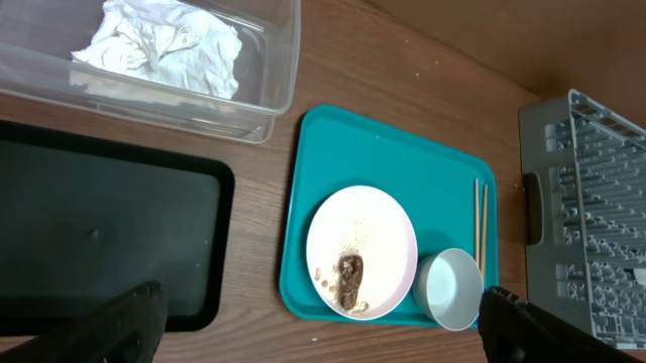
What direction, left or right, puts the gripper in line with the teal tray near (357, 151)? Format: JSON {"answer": "right"}
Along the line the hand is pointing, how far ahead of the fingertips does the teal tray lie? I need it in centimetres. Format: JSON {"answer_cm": 41.7}
